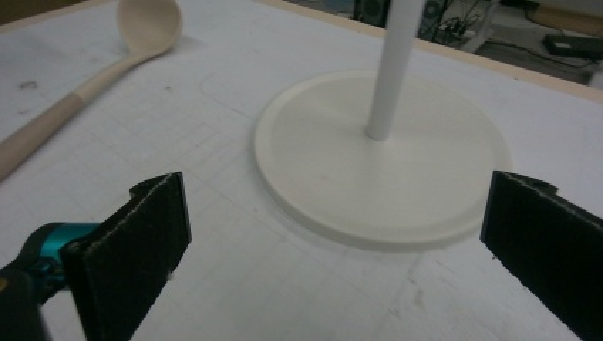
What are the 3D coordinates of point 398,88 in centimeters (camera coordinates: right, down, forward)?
(7.0, -5.8, 22.2)

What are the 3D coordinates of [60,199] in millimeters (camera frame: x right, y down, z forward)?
(-179, 22, 228)

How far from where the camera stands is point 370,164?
23.6cm

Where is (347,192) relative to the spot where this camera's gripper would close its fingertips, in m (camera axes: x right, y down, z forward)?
(0.024, 0.009, 0.105)

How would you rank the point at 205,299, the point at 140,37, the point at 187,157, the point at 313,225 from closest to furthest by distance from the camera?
the point at 205,299 < the point at 313,225 < the point at 187,157 < the point at 140,37

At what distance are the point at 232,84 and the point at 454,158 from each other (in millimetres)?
230

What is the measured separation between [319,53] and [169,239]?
1.136ft

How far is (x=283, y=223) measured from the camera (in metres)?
0.21

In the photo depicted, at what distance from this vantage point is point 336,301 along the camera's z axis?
17.6 cm

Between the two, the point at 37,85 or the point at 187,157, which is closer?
the point at 187,157

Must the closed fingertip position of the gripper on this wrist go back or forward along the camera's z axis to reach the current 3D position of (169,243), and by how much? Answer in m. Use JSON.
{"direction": "back", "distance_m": 0.033}

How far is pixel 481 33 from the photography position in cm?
165.6

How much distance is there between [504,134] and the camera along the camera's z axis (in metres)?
0.27

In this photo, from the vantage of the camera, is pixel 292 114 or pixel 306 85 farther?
pixel 306 85

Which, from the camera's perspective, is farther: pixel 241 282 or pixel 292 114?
pixel 292 114

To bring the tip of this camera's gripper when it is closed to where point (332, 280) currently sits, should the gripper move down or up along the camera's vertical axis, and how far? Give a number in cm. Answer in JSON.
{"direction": "down", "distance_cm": 6.0}

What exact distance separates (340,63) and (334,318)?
284 mm

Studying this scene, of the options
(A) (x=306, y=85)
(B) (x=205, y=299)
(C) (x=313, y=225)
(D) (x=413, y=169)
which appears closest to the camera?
(B) (x=205, y=299)

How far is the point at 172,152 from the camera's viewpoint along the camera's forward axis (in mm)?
261

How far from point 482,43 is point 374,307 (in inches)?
75.11

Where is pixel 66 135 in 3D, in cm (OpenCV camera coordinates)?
(-21.2, -3.1, 27.7)

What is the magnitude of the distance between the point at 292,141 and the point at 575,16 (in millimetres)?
2399

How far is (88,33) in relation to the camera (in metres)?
0.43

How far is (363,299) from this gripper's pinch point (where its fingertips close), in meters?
0.10

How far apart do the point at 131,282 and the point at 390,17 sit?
0.20 meters

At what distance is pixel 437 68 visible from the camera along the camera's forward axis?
13.83 inches

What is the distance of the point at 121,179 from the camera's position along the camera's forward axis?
24.1 centimetres
